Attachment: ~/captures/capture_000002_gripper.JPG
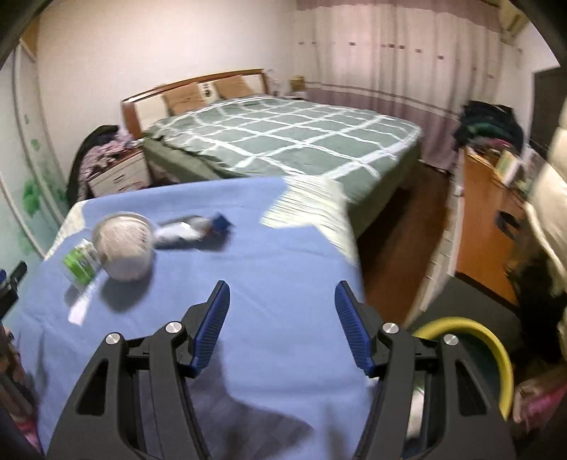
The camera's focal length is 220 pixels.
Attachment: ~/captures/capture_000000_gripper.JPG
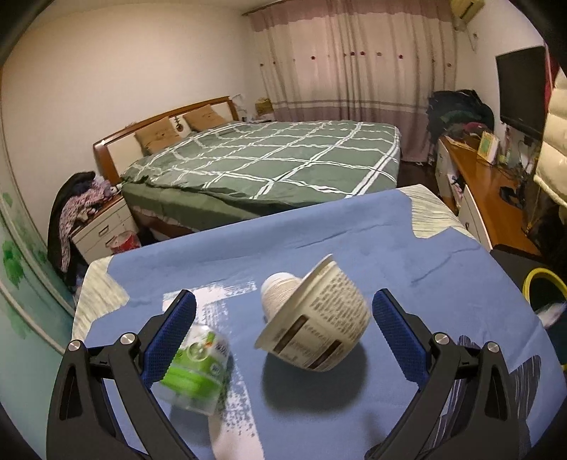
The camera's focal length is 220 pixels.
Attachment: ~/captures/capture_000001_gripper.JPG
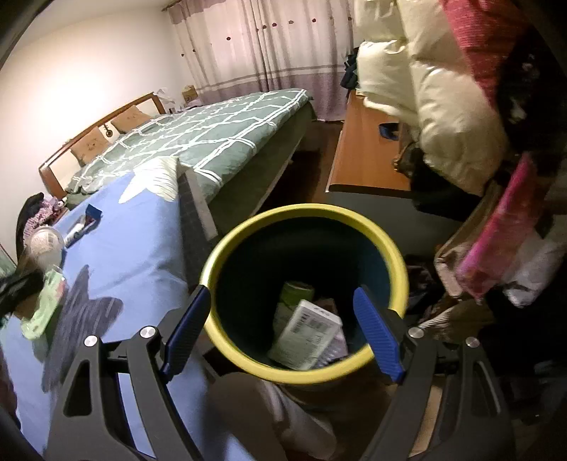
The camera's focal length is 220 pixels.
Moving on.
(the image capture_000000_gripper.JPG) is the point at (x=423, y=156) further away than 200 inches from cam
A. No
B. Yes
A.
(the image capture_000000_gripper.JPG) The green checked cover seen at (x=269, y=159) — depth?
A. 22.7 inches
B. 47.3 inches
B.
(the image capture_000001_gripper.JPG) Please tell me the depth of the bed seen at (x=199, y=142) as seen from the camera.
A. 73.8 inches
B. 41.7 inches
B.
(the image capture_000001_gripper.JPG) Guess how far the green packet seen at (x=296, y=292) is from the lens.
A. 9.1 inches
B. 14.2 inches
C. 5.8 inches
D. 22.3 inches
B.
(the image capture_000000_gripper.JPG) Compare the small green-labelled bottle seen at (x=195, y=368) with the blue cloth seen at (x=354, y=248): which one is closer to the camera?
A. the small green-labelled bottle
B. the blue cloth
A.
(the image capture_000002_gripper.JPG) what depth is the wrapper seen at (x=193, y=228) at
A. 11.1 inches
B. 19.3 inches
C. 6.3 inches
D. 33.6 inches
A.
